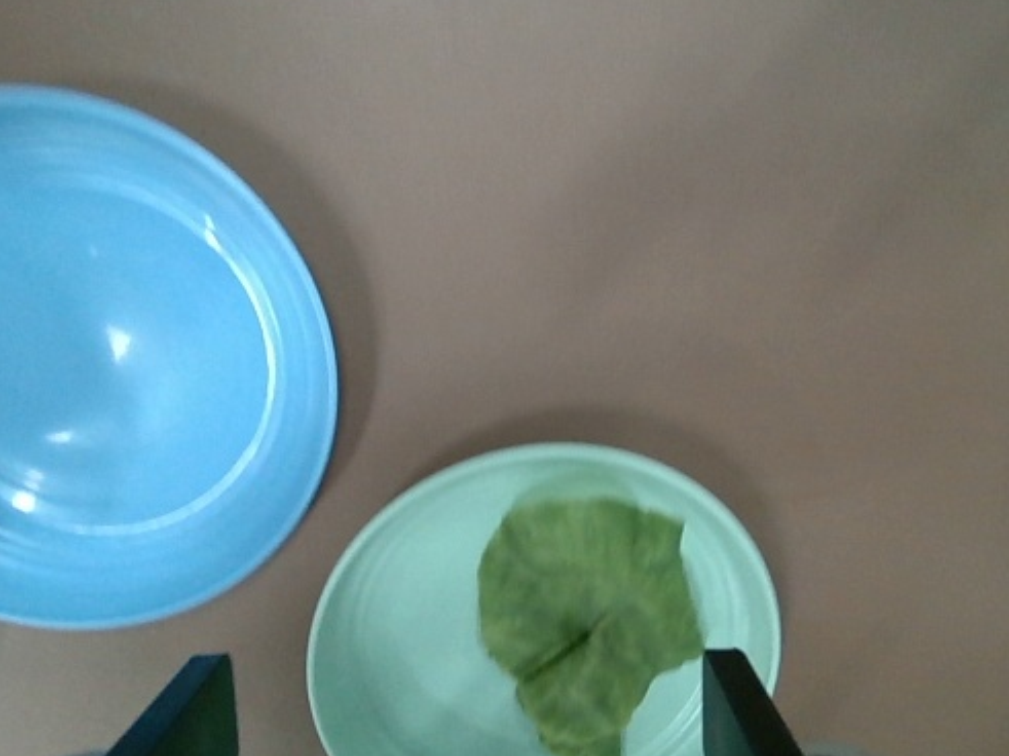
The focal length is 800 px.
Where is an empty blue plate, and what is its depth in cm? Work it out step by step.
Location: (68, 368)
Edge pixels: (99, 99), (99, 627)
Span in pixels = 627 - 99 = 528 px
True span ~ 19.7 cm
Depth = focal length * true span / span in pixels = 800 * 19.7 / 528 = 29.8 cm
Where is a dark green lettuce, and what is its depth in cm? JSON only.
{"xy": [582, 627], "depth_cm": 33.6}
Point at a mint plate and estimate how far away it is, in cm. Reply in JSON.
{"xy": [395, 717], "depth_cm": 35.0}
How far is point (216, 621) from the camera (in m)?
0.341
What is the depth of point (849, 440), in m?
0.346
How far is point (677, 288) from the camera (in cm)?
32.1
